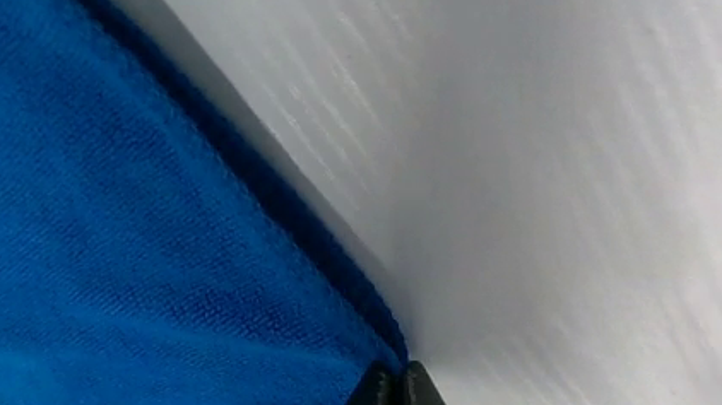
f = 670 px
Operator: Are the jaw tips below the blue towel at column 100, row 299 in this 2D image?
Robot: Yes.
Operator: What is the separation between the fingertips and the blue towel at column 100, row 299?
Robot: 7.2 cm.
